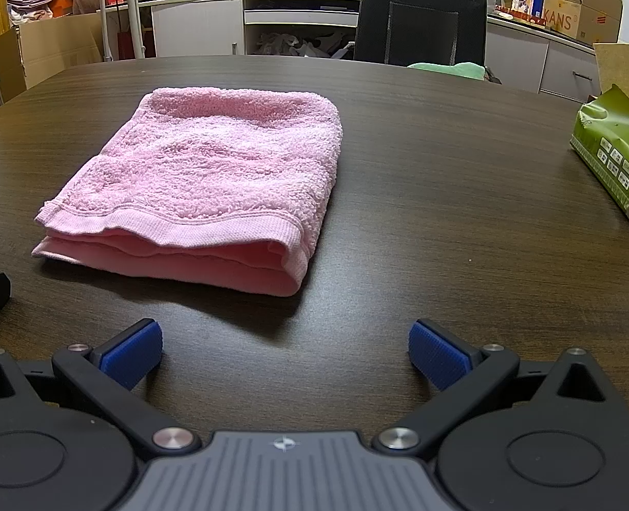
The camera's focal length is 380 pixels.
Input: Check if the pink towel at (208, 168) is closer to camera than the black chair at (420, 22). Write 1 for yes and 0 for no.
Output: 1
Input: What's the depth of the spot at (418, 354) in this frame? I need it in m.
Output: 0.142
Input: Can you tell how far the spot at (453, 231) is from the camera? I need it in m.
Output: 0.220
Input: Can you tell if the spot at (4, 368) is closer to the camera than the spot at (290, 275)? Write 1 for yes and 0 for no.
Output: 1
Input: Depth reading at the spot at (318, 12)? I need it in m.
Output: 1.289
